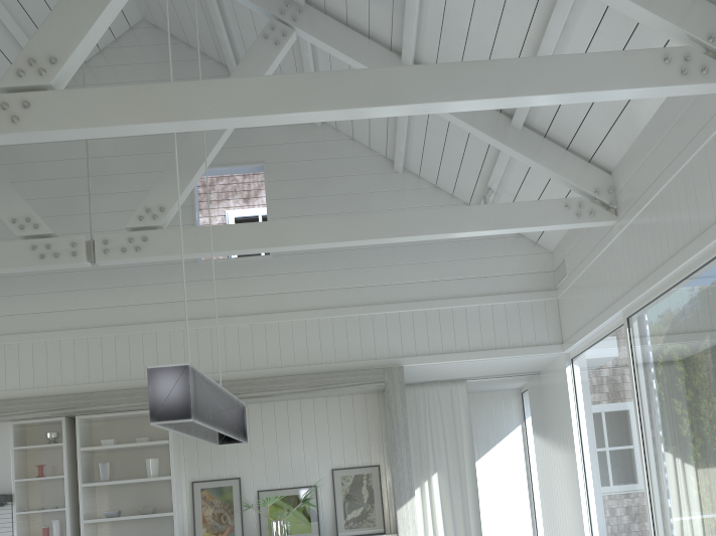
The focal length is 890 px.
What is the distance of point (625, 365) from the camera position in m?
7.06

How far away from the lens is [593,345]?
8.01 meters

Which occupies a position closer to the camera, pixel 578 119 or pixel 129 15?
pixel 578 119

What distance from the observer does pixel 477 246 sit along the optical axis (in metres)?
9.17

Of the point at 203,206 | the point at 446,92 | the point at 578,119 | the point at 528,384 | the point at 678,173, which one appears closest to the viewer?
the point at 446,92

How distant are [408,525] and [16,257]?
14.0ft

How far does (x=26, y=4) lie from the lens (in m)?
8.48

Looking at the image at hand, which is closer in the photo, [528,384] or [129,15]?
[129,15]

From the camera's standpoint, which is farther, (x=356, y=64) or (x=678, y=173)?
(x=356, y=64)

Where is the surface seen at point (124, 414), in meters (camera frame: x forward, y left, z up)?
(8.86, 2.33, -1.47)

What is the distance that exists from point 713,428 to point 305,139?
18.2 ft

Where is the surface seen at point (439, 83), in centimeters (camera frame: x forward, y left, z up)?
(460, -41, 92)

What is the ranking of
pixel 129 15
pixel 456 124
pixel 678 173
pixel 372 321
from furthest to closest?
pixel 129 15 → pixel 372 321 → pixel 456 124 → pixel 678 173

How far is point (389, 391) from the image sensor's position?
873cm

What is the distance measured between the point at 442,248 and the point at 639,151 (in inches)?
126

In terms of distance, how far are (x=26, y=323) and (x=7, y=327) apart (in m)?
0.19

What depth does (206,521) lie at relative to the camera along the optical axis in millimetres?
8814

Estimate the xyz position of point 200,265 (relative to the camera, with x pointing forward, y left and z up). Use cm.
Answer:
(916, 159, 1)

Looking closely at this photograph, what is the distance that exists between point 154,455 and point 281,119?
5553 mm

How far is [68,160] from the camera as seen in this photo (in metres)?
9.46

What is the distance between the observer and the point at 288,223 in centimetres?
686

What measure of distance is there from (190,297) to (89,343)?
3.62 feet

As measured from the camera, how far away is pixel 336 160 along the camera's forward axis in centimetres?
943
